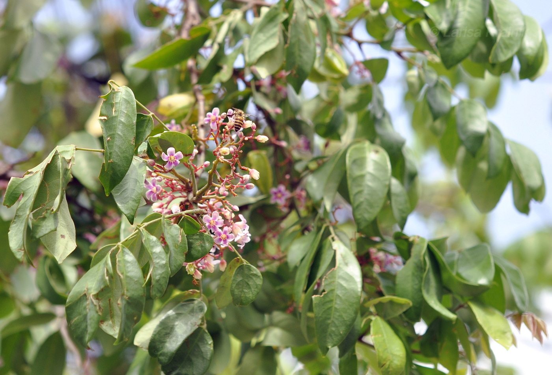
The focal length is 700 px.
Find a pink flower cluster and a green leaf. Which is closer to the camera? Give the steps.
Pink flower cluster: pixel (385, 261), depth ≈ 47.5 cm
Green leaf: pixel (338, 299), depth ≈ 37.3 cm
Depths: 37.3 < 47.5
Closer to the camera: green leaf
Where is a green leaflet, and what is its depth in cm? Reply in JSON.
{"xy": [42, 204], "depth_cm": 33.5}
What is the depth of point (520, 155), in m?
0.50
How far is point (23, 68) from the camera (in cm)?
56.3
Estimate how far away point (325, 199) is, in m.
0.44
